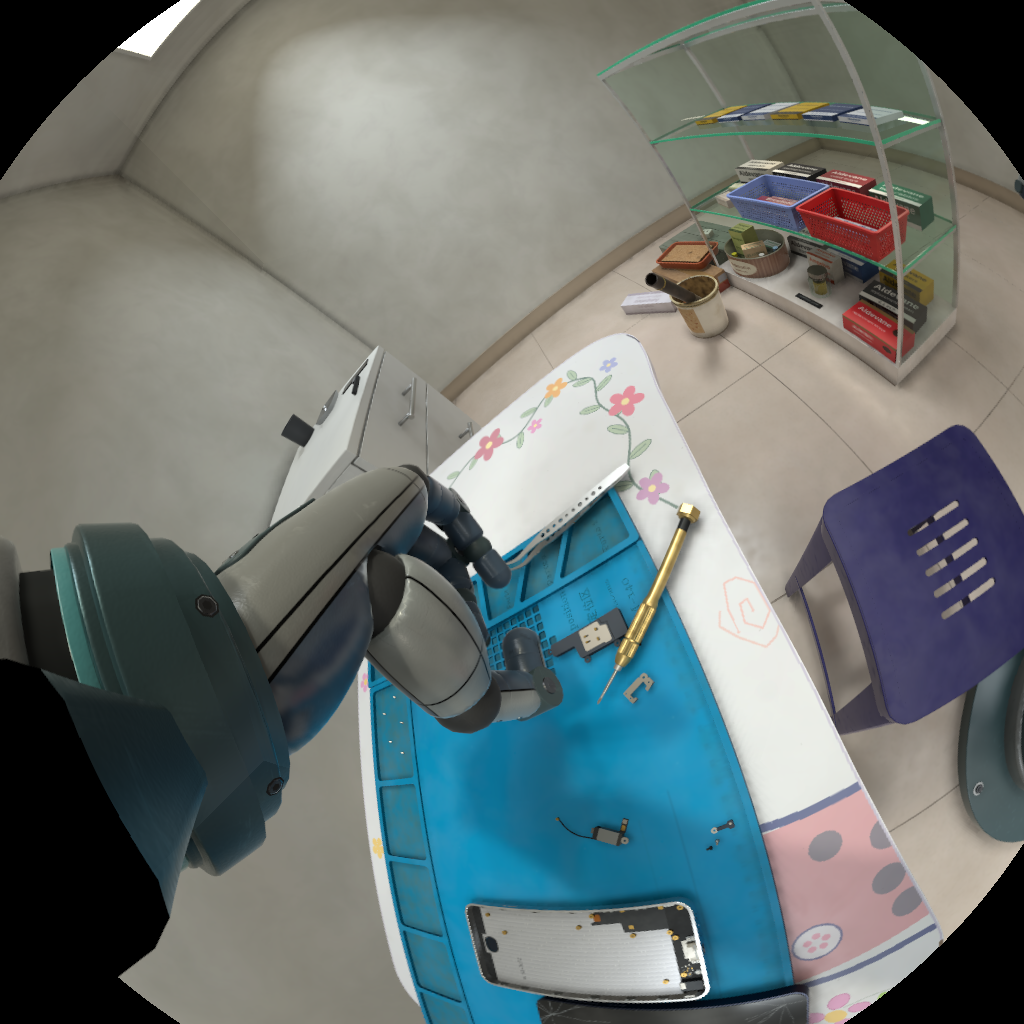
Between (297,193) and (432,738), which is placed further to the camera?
(297,193)

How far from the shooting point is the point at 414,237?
140.9 cm

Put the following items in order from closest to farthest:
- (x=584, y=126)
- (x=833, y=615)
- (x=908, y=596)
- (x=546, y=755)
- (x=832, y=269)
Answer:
(x=546, y=755)
(x=908, y=596)
(x=833, y=615)
(x=832, y=269)
(x=584, y=126)

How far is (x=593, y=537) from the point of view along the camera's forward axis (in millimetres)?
244

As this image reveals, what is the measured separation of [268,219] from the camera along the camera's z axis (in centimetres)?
111.1

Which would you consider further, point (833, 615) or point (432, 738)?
point (833, 615)

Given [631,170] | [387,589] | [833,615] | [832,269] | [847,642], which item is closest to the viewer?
[387,589]

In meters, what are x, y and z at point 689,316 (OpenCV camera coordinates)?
(0.596, -0.656, 1.014)

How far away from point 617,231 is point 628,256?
16.1cm

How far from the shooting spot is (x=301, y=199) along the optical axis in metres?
1.099

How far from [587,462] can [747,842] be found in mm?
272

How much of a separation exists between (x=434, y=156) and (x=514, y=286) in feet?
2.739

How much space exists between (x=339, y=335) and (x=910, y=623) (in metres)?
2.149

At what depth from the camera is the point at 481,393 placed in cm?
193.6

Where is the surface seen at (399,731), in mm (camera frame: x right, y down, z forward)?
(-100, 196, 277)

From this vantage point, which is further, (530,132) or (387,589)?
(530,132)

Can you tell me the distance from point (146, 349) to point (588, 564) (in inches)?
50.02

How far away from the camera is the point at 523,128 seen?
1059mm

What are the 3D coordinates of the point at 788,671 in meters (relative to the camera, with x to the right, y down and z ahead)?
(0.132, 0.076, 0.129)

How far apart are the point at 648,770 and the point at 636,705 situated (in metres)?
0.037

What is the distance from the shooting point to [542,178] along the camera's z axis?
127.6 centimetres

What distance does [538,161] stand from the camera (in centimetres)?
120.3

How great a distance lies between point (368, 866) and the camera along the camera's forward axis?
1.450 feet
